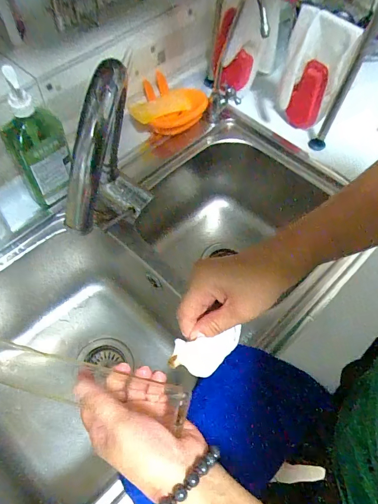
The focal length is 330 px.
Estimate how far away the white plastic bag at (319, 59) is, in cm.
56.9
